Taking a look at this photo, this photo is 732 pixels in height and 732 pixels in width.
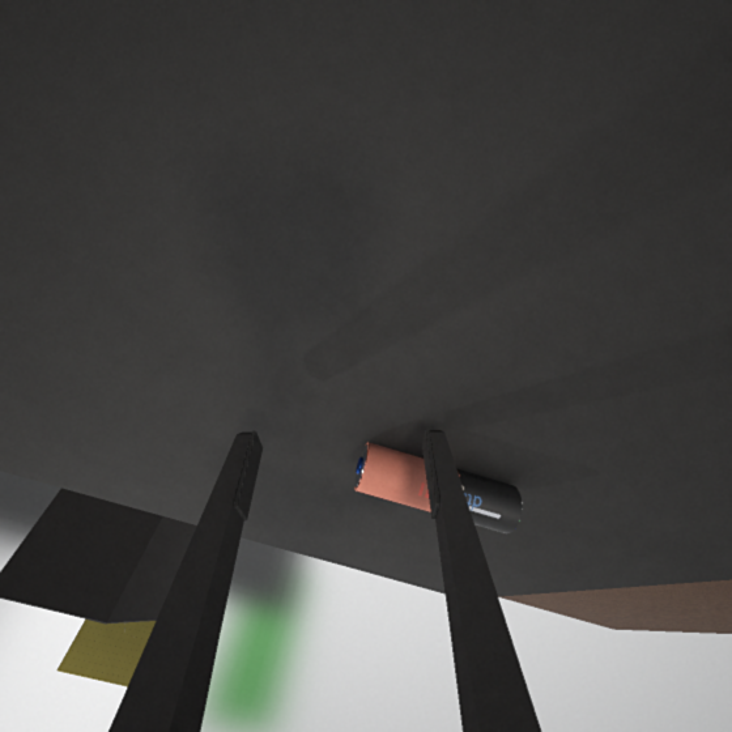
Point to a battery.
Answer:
(411, 488)

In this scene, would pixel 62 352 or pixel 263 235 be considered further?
pixel 62 352

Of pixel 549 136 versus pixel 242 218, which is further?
pixel 242 218

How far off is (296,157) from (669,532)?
225mm

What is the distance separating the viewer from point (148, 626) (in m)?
1.71

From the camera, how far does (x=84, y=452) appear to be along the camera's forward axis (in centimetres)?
27.0

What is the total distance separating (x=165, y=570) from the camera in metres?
1.53

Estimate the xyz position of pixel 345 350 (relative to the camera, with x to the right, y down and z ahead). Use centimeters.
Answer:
(-0.6, -0.5, 11.3)

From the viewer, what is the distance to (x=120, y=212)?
0.09 meters

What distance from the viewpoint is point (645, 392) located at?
101mm

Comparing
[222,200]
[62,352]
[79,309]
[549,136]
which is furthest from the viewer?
[62,352]

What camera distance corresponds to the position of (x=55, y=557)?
1.12 metres

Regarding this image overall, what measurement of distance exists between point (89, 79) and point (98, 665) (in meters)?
2.37

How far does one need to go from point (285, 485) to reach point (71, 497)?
1417 mm

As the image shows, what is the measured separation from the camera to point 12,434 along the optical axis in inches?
10.62

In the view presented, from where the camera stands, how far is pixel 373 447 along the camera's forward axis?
5.99 inches

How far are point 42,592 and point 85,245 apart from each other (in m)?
1.50

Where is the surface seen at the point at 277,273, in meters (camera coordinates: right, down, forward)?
(-0.023, -0.024, 0.094)
